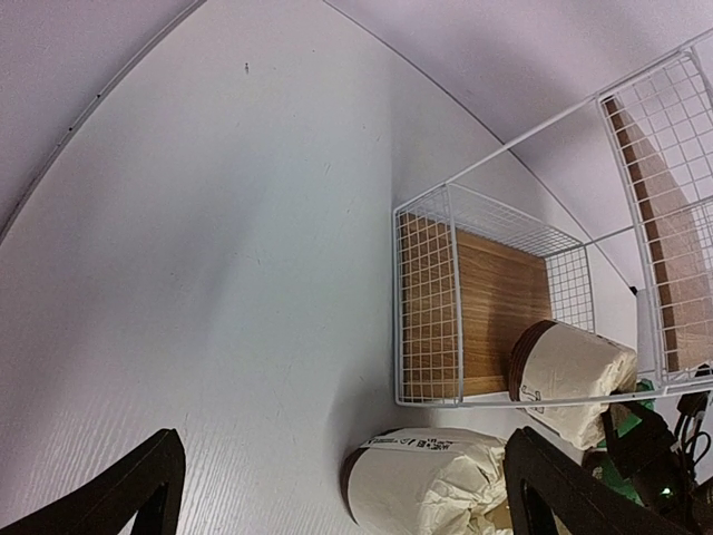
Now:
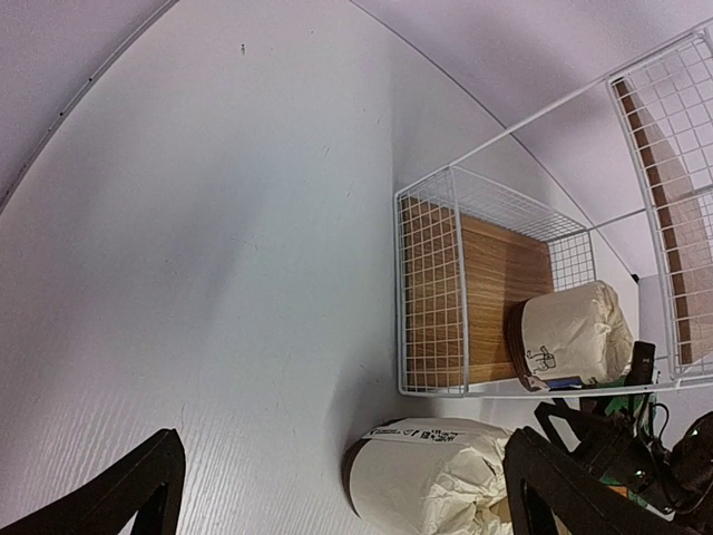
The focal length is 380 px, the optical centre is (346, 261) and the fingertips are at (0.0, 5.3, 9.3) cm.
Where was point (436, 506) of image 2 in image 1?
[431, 512]
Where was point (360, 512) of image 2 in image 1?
[358, 518]
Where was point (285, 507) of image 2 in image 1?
[285, 514]
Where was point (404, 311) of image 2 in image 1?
[402, 324]
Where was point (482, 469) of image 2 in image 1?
[477, 477]
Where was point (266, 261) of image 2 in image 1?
[267, 273]
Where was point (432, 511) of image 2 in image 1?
[428, 516]
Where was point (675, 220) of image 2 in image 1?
[662, 232]
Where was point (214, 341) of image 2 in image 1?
[216, 351]
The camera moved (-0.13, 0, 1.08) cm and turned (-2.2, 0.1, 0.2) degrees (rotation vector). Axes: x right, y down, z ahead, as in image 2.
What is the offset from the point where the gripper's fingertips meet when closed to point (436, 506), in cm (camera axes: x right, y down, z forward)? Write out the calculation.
In image 1: (431, 512)
Lens distortion: too large to triangulate
Depth by eye ≈ 20.0 cm
Right of the camera ≈ 5.6 cm
Down from the camera ≈ 15.4 cm
From the fingertips = (right, down, depth) - fingertips = (5.6, 15.4, 20.0) - (0.0, 5.3, 9.3) = (5.6, 10.1, 10.7) cm
Would the fingertips close on that exact spot? no
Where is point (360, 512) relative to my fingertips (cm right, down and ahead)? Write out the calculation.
In image 1: (358, 518)
Lens distortion: too large to triangulate
Depth by eye ≈ 26.1 cm
Right of the camera ≈ 1.1 cm
Down from the camera ≈ 20.3 cm
From the fingertips = (right, down, depth) - fingertips = (1.1, 20.3, 26.1) - (0.0, 5.3, 9.3) = (1.1, 15.0, 16.8) cm
Would the fingertips close on that exact spot? no
